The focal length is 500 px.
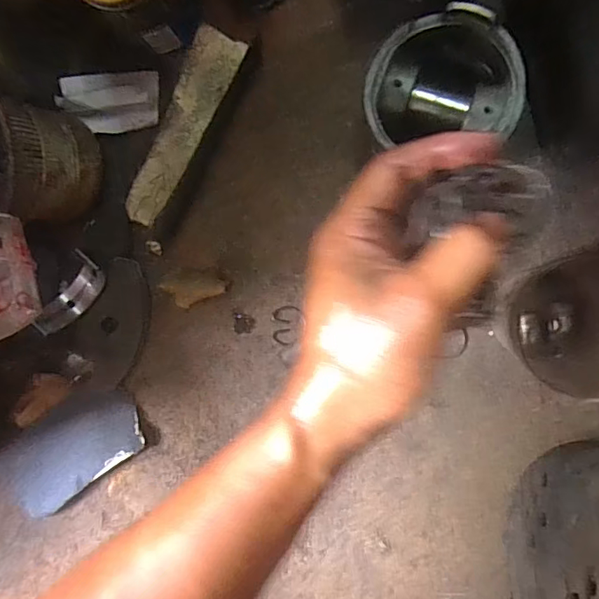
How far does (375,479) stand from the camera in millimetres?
399

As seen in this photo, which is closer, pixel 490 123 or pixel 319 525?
pixel 490 123

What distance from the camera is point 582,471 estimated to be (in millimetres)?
335

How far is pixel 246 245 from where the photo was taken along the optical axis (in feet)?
1.35

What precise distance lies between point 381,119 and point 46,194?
0.23 metres

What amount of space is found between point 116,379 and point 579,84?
405 millimetres

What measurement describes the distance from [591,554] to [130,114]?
460 millimetres

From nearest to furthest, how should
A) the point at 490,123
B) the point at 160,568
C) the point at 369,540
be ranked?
the point at 160,568, the point at 490,123, the point at 369,540

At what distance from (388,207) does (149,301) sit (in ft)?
0.86

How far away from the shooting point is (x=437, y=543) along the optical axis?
0.40 metres

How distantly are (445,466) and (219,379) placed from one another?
19.3 centimetres

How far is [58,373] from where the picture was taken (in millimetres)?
433

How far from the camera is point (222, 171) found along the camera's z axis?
1.366 ft

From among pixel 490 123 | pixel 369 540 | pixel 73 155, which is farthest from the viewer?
pixel 369 540

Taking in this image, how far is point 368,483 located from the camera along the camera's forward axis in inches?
15.75

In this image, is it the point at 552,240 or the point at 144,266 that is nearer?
the point at 552,240

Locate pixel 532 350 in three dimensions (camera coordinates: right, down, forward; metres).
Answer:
(0.168, 0.037, 0.363)

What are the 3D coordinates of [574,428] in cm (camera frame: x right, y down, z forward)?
(20.8, 9.8, 38.1)

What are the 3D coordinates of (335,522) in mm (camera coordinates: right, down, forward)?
(29, 180, 406)

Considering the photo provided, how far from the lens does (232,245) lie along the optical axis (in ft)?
1.36

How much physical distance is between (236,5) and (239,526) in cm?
37.4

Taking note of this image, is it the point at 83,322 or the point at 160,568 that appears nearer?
the point at 160,568

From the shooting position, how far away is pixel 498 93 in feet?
1.02
